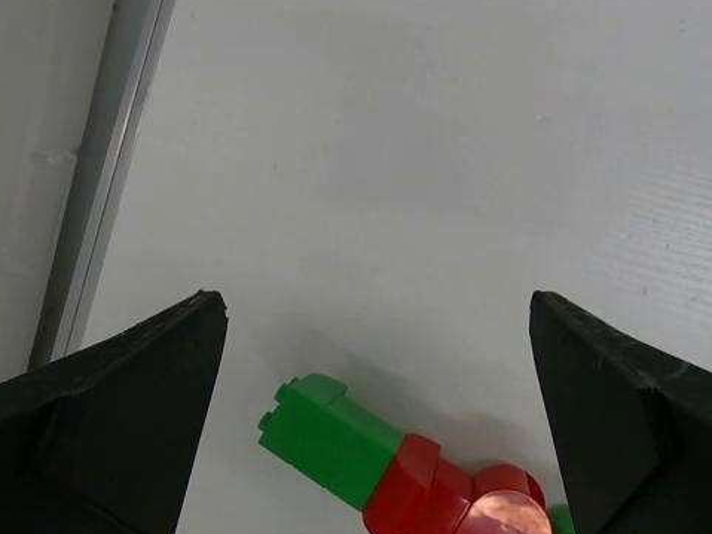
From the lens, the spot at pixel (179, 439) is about 12.5 centimeters away.
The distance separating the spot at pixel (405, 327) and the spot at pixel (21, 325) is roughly 31.1 centimeters.
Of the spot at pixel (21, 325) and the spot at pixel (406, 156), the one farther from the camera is the spot at pixel (21, 325).
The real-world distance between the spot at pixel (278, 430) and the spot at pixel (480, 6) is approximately 24.5 centimeters.
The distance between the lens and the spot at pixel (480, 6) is 31.1 centimeters.
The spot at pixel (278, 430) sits 27.4 centimeters from the camera.
